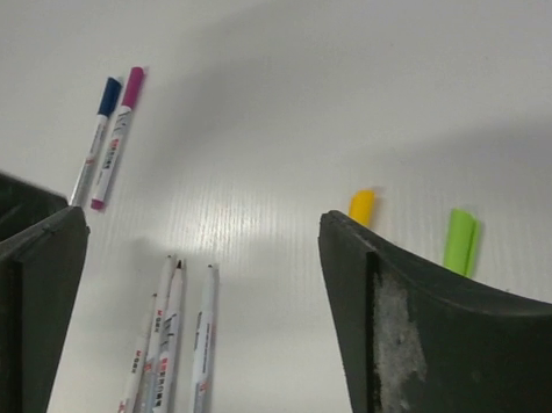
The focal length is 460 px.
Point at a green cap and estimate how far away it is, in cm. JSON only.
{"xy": [459, 239], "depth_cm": 24.6}
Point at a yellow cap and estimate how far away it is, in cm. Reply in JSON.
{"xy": [361, 205], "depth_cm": 28.0}
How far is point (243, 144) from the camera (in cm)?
35.2
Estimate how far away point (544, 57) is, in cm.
26.7
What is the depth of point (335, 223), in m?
0.13
